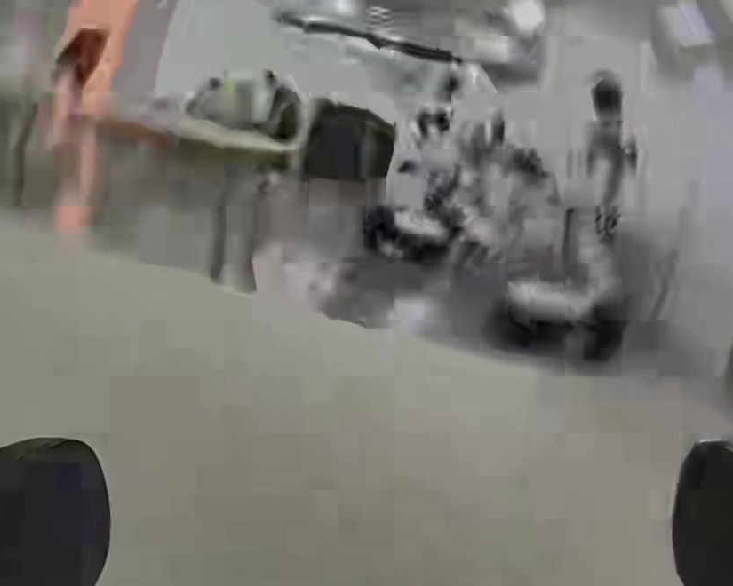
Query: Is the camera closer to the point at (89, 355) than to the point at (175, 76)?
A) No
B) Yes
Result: B) Yes
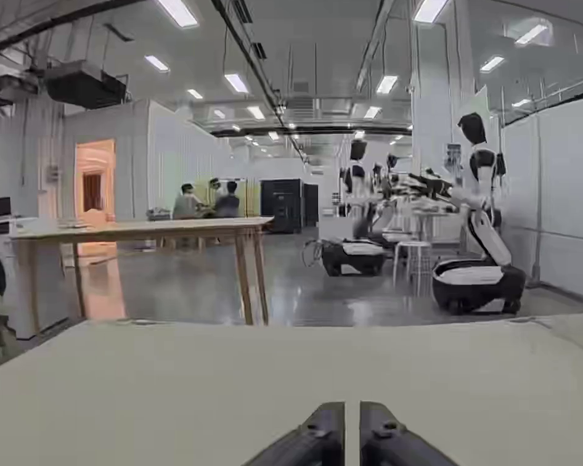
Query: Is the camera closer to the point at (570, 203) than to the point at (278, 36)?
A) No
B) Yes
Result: B) Yes
